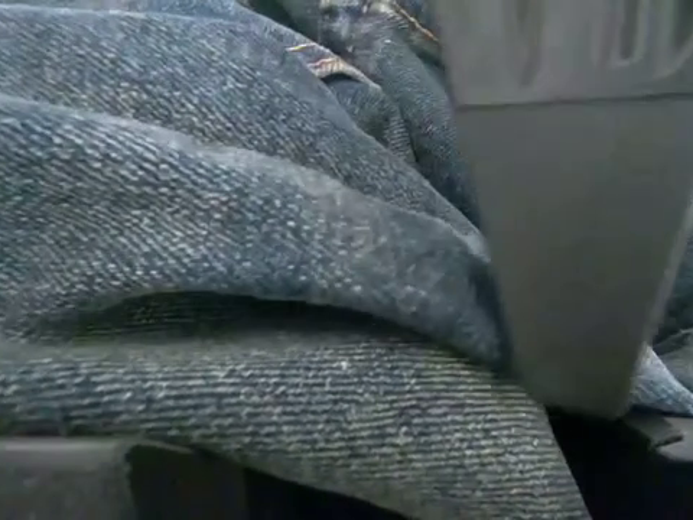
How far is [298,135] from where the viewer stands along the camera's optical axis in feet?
0.228

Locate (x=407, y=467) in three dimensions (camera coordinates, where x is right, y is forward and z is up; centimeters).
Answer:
(0.7, 5.5, -2.5)

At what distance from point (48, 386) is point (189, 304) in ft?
0.057

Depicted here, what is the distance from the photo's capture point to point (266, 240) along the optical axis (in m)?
0.058

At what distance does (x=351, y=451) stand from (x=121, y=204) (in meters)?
0.041

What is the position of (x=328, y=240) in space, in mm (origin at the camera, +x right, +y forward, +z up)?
(-2, 59, 2)

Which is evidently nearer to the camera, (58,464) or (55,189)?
(58,464)

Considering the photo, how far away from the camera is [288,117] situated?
0.070m

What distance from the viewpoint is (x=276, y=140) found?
0.068 m

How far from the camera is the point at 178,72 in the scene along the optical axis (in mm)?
67

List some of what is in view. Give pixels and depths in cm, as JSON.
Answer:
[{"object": "denim", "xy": [322, 289], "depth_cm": 5.8}]

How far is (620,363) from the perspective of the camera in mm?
63

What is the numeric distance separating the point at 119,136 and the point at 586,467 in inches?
3.09

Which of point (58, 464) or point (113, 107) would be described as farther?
point (113, 107)

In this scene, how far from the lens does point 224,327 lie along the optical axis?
0.061 metres

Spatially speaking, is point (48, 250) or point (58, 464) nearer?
point (58, 464)

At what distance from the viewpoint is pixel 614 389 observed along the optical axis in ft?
0.216

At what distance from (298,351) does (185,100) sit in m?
0.039
